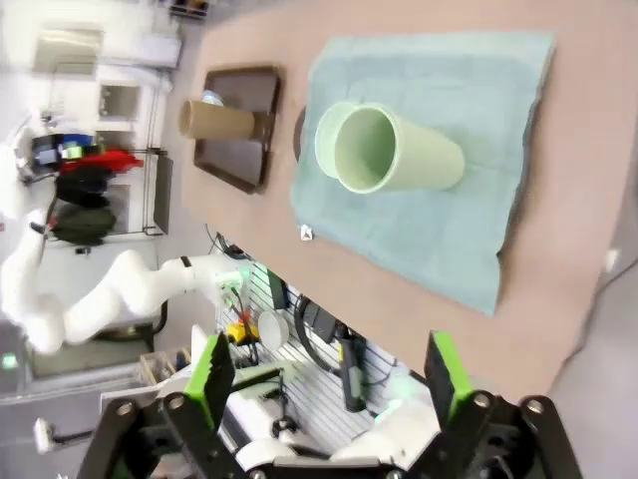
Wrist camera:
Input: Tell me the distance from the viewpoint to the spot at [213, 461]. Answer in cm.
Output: 7.5 cm.
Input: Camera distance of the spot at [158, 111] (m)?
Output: 3.817 m.
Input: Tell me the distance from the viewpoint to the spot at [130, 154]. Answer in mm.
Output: 3628 mm.
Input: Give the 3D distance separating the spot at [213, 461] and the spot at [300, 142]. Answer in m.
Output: 0.604 m.
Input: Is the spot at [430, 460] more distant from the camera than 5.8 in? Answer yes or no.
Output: No.
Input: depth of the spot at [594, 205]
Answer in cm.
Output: 31.1 cm.
